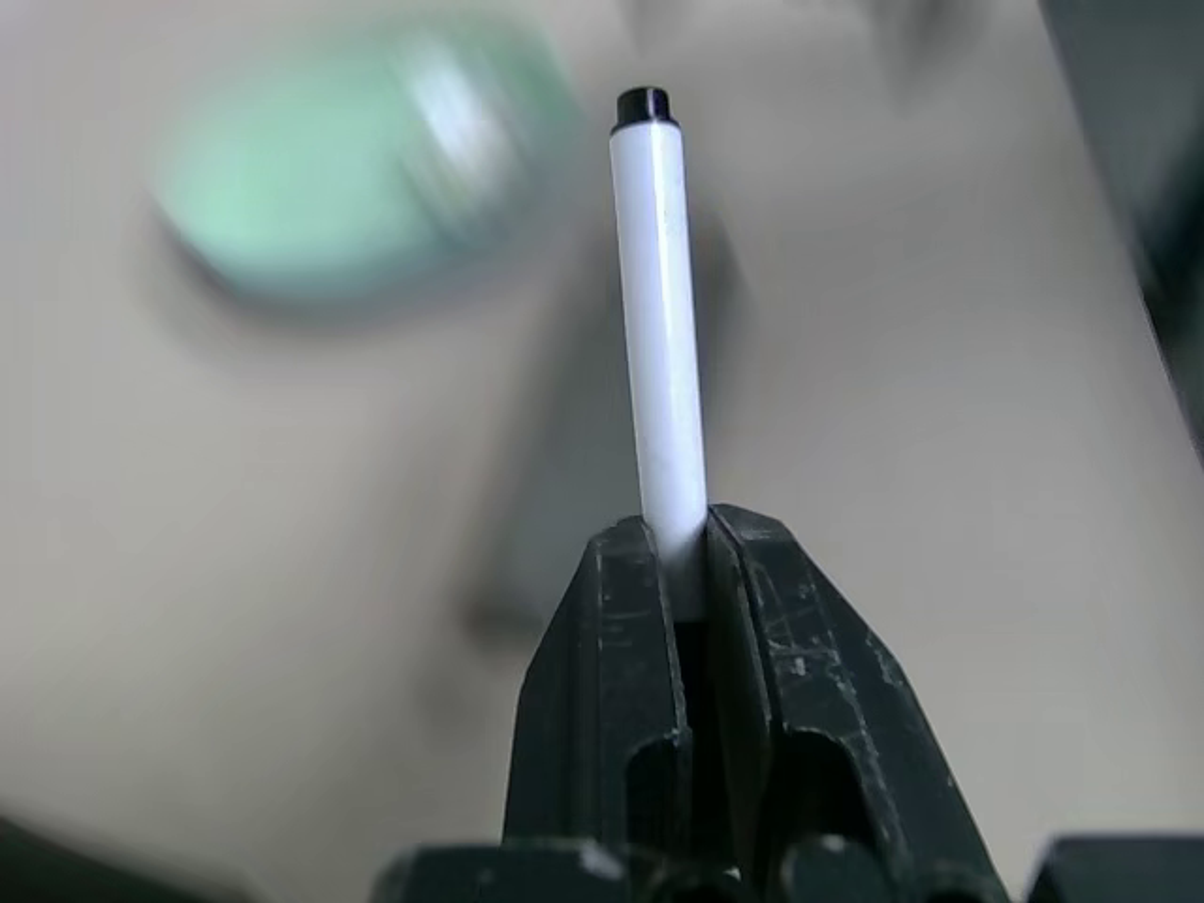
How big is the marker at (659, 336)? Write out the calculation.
True span ≈ 6.7 cm
Opposite edges: (641, 87), (680, 620)
Apparent span = √((680 - 641)² + (620 - 87)²) = 534 px
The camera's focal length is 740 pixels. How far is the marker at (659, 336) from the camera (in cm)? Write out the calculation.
Depth = focal length · true span / apparent span = 740 · 6.7 / 534 = 9.3 cm
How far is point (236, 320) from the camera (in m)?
0.290
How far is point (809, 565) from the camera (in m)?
0.077
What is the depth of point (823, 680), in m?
0.064
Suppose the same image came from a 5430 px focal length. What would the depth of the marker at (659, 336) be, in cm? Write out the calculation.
Depth = focal length · true span / apparent span = 5430 · 6.7 / 534 = 68.1 cm
